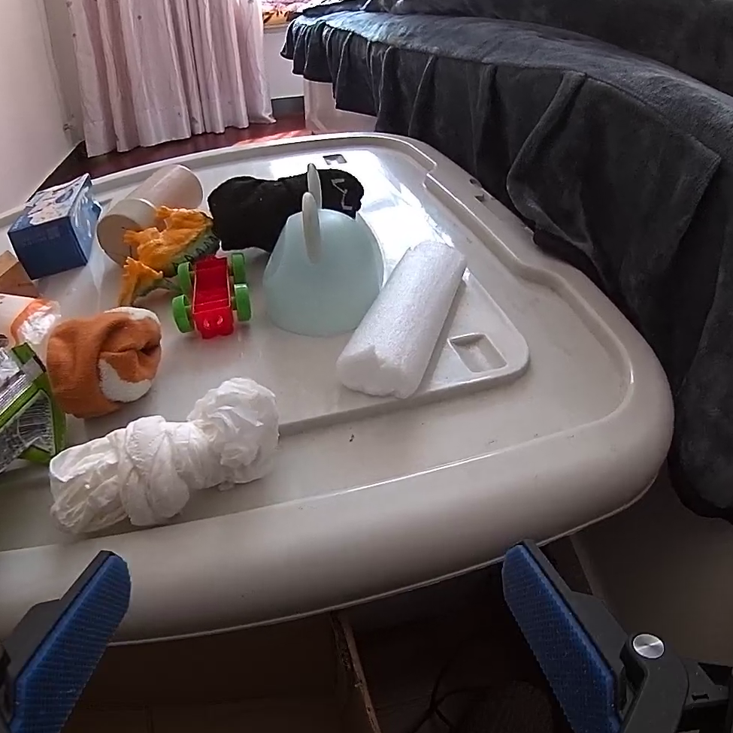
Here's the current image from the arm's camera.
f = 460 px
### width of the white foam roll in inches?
1.4 inches

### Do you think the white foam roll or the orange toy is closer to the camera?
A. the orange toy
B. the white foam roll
B

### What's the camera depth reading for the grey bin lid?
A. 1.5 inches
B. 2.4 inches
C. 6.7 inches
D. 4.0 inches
C

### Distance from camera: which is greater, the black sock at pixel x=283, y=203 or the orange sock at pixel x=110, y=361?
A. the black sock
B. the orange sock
A

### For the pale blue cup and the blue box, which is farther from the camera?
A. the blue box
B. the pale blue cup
A

